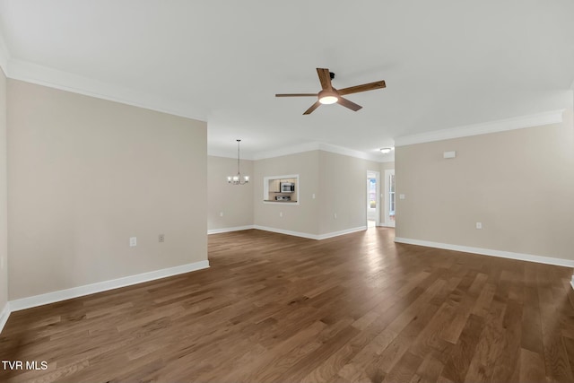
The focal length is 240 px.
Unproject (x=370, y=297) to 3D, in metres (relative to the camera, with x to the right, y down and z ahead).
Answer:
(0.98, 1.24, 2.79)

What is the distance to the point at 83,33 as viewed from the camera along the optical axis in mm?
2082

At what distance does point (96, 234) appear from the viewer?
2961 millimetres

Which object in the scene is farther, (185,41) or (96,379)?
(185,41)

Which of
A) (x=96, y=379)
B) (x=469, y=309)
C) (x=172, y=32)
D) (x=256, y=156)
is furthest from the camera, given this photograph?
(x=256, y=156)

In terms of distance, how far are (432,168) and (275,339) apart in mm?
5081

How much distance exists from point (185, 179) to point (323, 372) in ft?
10.3

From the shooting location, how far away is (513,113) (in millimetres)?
4105

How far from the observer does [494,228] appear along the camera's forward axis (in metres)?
4.61

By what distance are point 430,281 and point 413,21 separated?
3.09m

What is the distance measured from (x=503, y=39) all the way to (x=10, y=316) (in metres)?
5.35

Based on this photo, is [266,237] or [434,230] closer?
[434,230]

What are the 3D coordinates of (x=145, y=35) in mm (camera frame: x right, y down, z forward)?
(-1243, -1373, 2105)

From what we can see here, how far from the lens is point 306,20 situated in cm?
191

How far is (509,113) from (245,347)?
17.6 feet

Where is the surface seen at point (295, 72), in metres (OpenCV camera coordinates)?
(0.10, -1.34, 2.69)

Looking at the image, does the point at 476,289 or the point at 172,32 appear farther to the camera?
the point at 476,289

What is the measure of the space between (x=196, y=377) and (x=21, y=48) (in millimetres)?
3340

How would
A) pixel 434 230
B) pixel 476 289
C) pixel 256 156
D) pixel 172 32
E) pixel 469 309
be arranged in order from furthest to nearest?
pixel 256 156 > pixel 434 230 > pixel 476 289 > pixel 469 309 > pixel 172 32

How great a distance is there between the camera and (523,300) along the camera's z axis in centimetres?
272

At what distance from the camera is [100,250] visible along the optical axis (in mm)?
2984

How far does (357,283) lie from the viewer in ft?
10.5

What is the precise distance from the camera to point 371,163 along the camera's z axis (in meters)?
8.33
